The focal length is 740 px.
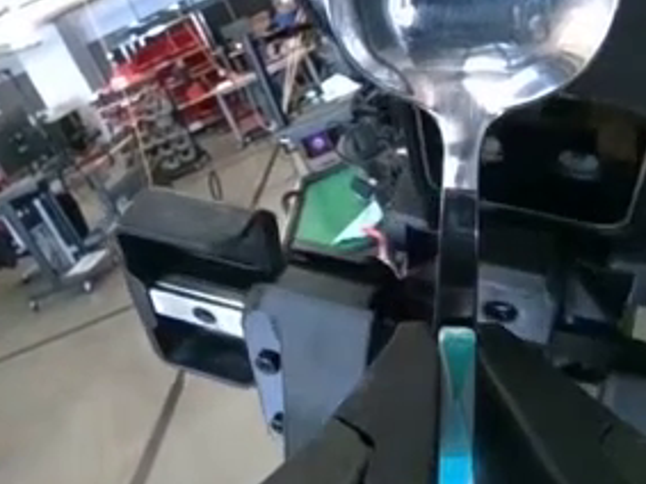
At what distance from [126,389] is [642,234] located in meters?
4.28

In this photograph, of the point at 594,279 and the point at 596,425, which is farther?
the point at 594,279

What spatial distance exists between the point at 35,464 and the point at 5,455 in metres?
0.35

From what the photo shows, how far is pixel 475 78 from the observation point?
0.336 feet

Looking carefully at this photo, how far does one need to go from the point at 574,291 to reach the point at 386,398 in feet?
0.30

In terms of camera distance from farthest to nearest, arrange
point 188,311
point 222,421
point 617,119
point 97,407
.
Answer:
1. point 97,407
2. point 222,421
3. point 188,311
4. point 617,119

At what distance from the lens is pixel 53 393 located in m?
4.57

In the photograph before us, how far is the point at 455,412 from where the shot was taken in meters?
0.09

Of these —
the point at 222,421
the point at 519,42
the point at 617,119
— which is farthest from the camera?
the point at 222,421

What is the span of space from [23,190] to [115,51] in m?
1.30

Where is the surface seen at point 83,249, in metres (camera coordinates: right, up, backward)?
(-1.955, -0.065, -6.337)

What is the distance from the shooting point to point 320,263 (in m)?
0.18

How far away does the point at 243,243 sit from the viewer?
0.18 m

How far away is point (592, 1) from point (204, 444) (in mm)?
3390

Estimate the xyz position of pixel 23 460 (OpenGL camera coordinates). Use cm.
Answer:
(-150.2, -110.6, -392.0)

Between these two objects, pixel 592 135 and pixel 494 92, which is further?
pixel 592 135

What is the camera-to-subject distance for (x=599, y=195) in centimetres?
15.6

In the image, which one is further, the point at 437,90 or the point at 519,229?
the point at 519,229

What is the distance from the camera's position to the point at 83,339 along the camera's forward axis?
5.24 m

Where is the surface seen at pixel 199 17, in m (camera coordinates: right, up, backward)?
(-0.953, 1.772, -5.931)

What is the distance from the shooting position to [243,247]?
0.576ft

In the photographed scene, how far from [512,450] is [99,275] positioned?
6.65 m

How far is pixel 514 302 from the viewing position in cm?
15.6
